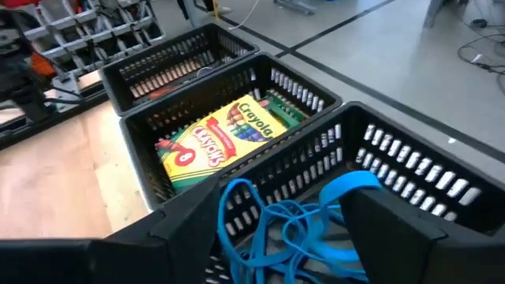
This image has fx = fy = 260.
How far in front of the end effector tip, along its axis, is the crayon box near column 222, row 137?
10.6 cm
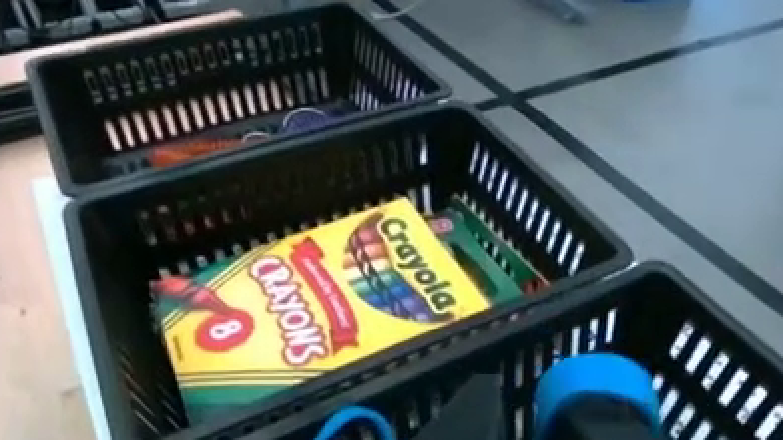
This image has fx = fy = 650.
How far in front of the end effector tip, along its axis, is the yellow-and-green crayon box near column 313, row 307?
9.8 cm
